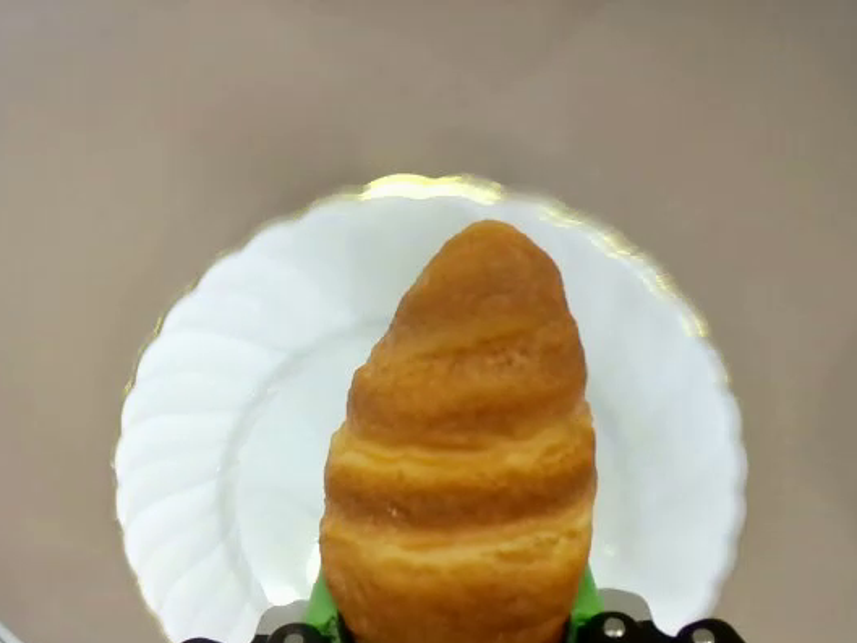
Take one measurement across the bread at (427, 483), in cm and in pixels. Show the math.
Actual size: about 5.2 cm
Edge pixels: (325, 473), (591, 501)
Size in the image = sqrt((591 - 325)^2 + (501 - 473)^2) = 267 px
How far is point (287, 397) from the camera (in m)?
0.184
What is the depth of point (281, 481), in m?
0.193
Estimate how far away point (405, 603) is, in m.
0.102
